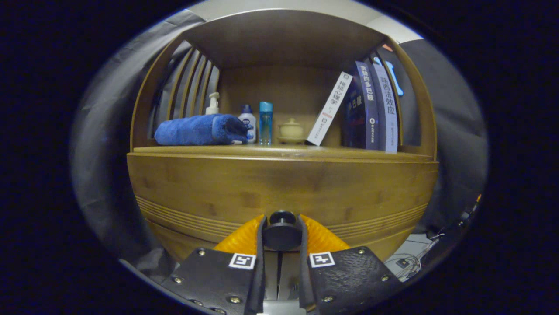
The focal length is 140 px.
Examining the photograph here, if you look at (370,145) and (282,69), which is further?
(282,69)

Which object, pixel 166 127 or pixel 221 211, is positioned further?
pixel 166 127

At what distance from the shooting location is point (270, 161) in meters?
0.13

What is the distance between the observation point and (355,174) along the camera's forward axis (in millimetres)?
134

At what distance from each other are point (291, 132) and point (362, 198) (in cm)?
29.7

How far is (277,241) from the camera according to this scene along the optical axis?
4.36 inches

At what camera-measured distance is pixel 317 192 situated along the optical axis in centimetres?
13.6

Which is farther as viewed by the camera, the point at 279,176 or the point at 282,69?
the point at 282,69

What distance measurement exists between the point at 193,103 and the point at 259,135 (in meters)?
0.25

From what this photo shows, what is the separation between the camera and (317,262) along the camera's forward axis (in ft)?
0.20

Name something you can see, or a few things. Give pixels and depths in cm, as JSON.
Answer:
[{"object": "countertop", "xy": [279, 151], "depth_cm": 13.5}, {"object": "pump bottle", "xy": [212, 103], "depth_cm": 37.7}, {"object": "rolled blue towel", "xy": [198, 129], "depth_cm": 19.3}, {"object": "small lidded pot", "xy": [291, 130], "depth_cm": 39.0}]

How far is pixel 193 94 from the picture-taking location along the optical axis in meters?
0.33

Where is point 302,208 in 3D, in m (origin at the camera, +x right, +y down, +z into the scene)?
(0.020, 0.053, 0.139)

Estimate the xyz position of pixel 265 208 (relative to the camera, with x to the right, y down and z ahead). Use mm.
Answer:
(-17, 53, 139)

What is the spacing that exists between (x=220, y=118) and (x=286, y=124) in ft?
0.74

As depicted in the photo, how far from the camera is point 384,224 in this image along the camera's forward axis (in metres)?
0.15

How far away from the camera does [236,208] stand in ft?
0.46

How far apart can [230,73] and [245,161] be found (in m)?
0.56
